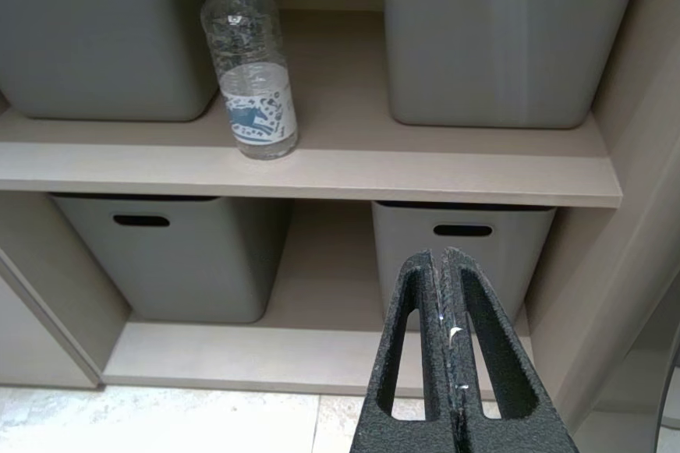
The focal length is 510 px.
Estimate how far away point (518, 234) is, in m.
0.712
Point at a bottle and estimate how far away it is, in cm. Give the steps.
Position in the image: (274, 123)
Edge pixels: (219, 83), (287, 71)
Apparent size = sqrt((287 - 219)^2 + (83 - 71)^2) = 69 px
Actual size ≈ 6.7 cm
Distance from the camera = focal length * actual size / apparent size = 510 * 6.7 / 69 = 49.5 cm
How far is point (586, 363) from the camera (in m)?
0.682
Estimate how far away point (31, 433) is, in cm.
81.9
